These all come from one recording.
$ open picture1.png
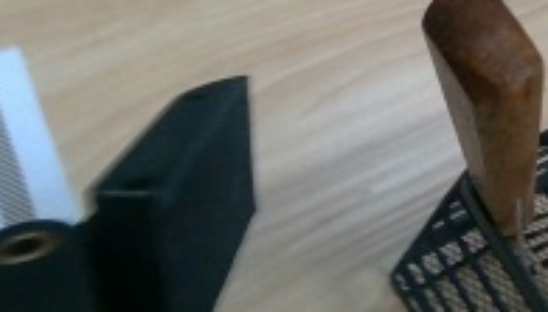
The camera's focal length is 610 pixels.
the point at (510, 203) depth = 10 cm.
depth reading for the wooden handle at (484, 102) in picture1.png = 6 cm.
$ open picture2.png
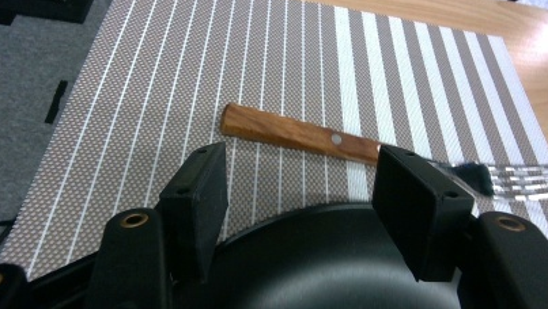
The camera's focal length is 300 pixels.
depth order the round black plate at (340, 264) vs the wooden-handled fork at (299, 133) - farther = The wooden-handled fork.
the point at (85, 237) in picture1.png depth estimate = 7 cm.
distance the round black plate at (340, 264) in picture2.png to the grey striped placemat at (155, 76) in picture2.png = 14 cm.
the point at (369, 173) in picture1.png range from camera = 28 cm.
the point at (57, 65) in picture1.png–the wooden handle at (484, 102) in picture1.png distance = 26 cm.
